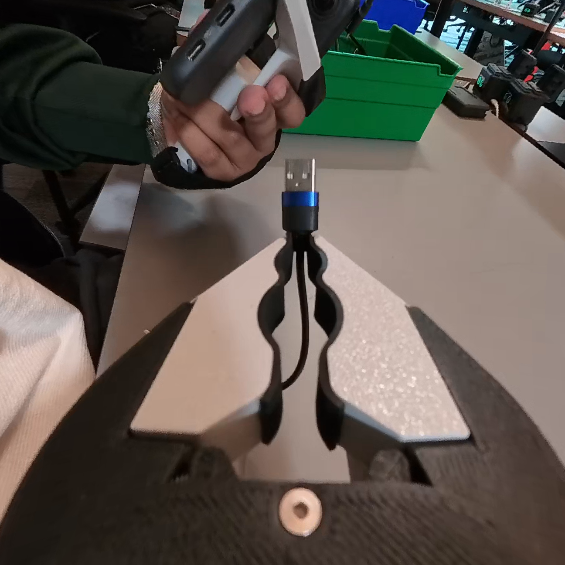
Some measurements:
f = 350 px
Q1. how far is the spot at 265,364 from the grey table at 472,258 in real life
In mm, please.
A1. 313

Q2. What's the camera depth reading for the green bin at 372,90 in mm?
A2. 415

Q3. In this picture, how far from the camera is the grey table at 472,258 in mm?
A3. 326

Q4. The spot at 135,42 and the green bin at 372,90: distance in mm?
A4. 751

Q5. the depth at the spot at 135,42 in mm?
A5. 872

Q6. closer one? the spot at 349,480 / the spot at 181,383
A6. spot at 181,383

Q7. Would you say the spot at 265,364 lies more than 37 mm from where the camera is? Write 1 for yes and 0 for no.
A7. 1

